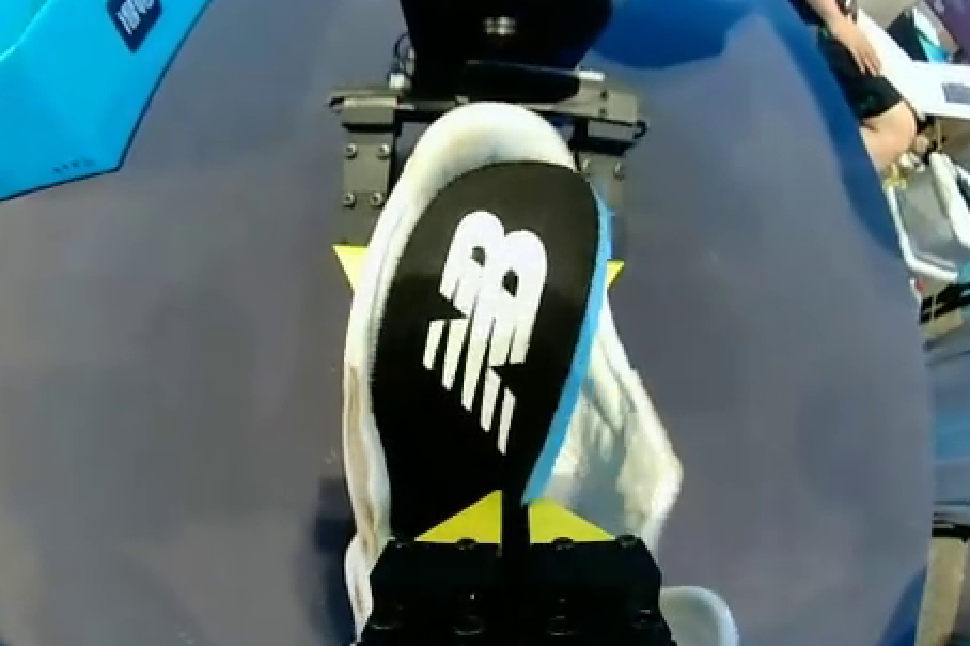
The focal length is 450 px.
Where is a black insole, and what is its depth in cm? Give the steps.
Position in the image: (475, 347)
Edges: (382, 318), (567, 380)
Apparent span = √((567 − 382)² + (380 − 318)²) = 195 px
Physical span ≈ 5.0 cm
Depth = focal length × physical span / apparent span = 450 × 5.0 / 195 = 11.5 cm
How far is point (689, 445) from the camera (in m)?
0.22
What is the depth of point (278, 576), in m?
0.17
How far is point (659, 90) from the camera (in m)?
0.29
